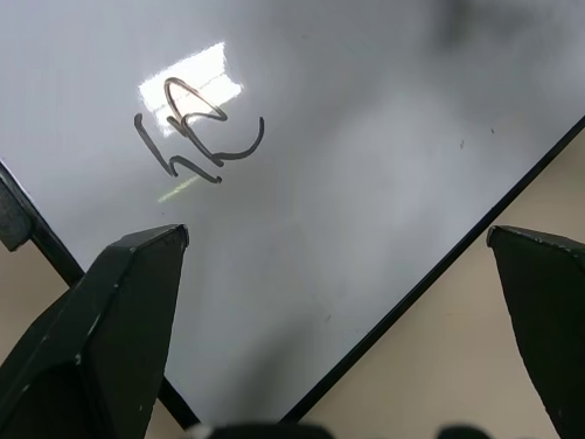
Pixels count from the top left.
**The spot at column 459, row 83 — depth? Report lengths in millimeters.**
That's 189 millimeters.

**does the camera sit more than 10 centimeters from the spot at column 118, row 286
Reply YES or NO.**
NO

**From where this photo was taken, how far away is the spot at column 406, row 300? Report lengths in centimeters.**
Looks like 17.3 centimeters.

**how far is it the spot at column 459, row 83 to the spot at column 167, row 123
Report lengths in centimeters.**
Around 12.2 centimeters, point to point.

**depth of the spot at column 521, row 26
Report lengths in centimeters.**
Close to 20.5 centimeters.

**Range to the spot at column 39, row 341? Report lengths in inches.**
Roughly 2.5 inches from the viewpoint.

